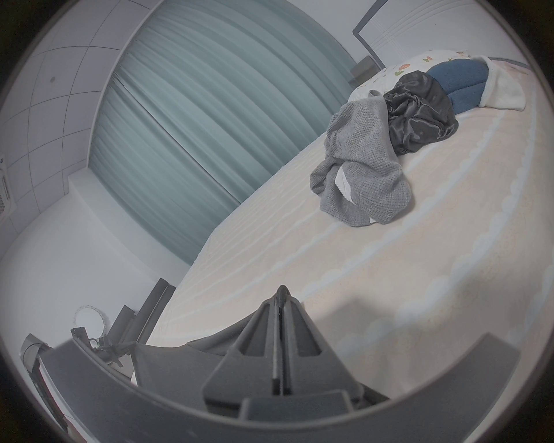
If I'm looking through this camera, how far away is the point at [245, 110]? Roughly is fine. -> 44 inches.
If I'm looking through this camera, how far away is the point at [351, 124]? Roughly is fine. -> 7 inches.
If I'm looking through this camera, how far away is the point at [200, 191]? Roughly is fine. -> 62 inches.
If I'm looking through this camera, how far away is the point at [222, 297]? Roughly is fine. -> 13 inches.
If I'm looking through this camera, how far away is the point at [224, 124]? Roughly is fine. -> 47 inches.
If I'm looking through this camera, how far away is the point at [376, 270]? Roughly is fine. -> 5 inches.
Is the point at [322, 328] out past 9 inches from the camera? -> No.
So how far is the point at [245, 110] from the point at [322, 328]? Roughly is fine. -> 60 inches.
